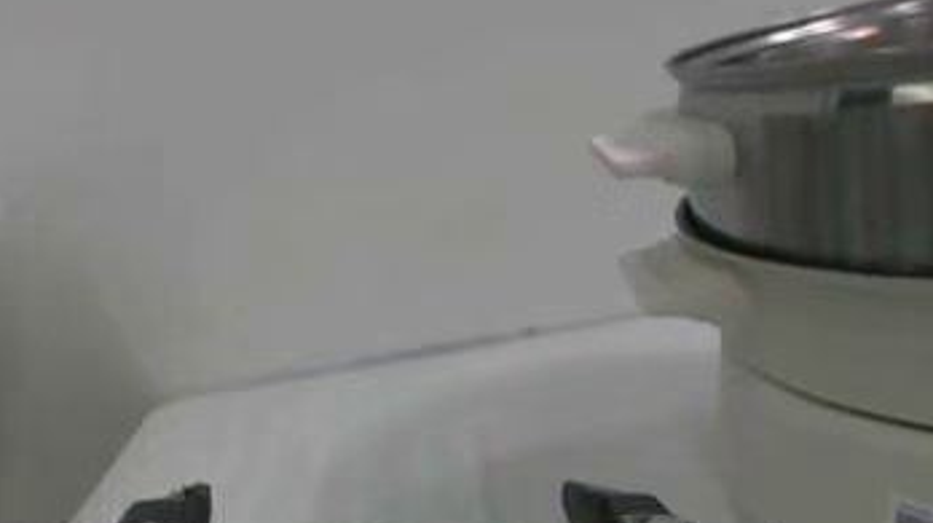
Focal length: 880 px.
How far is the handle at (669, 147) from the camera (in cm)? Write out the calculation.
True size ≈ 5.9 cm
Edge pixels: (597, 138), (735, 156)
Apparent size = √((735 - 597)² + (156 - 138)²) = 139 px
Distance from the camera = focal length × true size / apparent size = 880 × 5.9 / 139 = 37.4 cm
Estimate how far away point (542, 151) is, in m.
0.69
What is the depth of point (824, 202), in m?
0.30
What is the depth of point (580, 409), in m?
0.58
